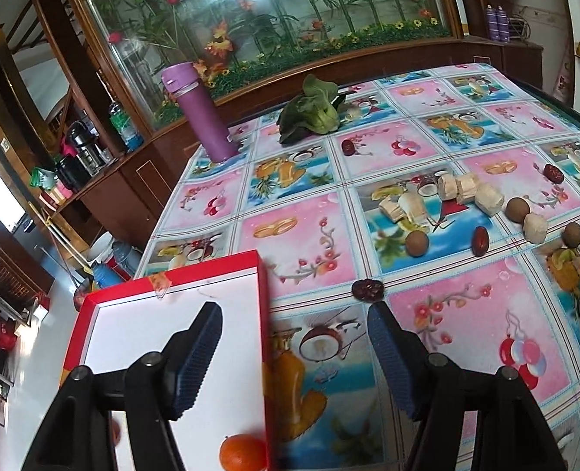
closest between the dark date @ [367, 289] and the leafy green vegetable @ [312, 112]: the dark date
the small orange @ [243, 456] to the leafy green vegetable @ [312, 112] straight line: 437mm
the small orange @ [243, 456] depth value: 118mm
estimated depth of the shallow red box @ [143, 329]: 248mm
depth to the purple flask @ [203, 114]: 445mm
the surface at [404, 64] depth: 1034mm
